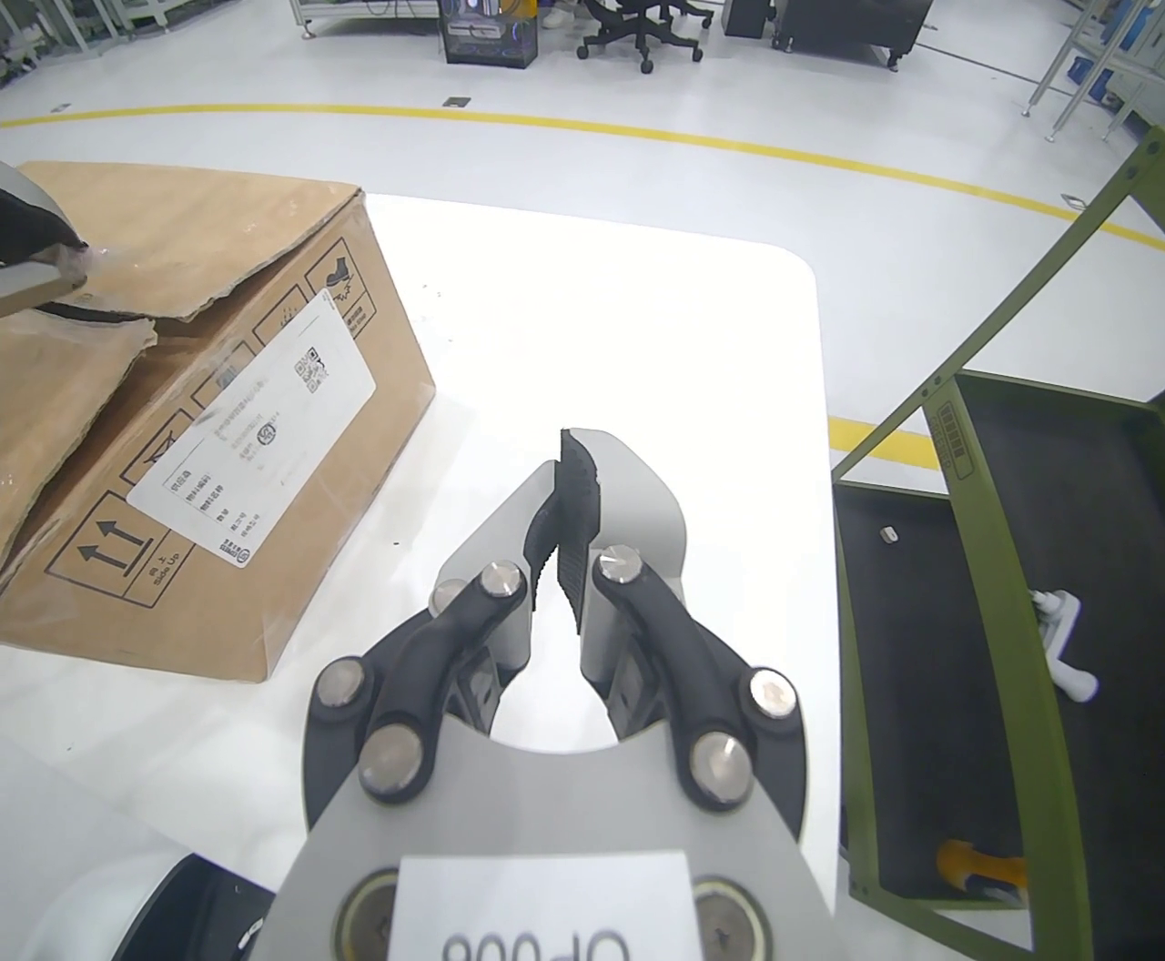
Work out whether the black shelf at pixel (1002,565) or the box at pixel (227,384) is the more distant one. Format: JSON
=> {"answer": "black shelf"}
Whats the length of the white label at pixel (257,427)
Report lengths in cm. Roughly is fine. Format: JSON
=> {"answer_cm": 13}
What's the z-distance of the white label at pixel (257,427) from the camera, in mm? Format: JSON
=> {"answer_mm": 201}
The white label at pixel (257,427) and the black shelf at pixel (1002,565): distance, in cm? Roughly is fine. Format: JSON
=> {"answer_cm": 68}
